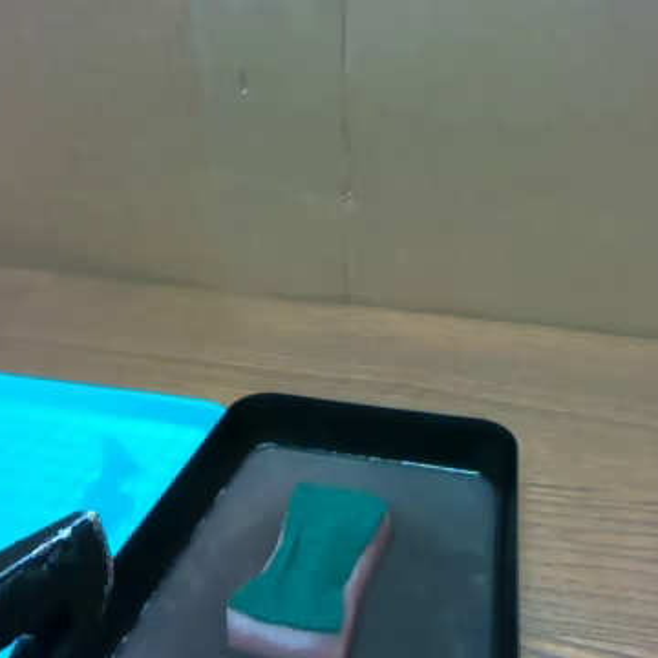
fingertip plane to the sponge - 4.6 in
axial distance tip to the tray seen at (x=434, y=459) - 9.9 in
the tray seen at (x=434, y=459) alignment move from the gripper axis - Right 1.1 in, down 6.8 in
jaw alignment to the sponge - Left 1.7 in, down 5.9 in
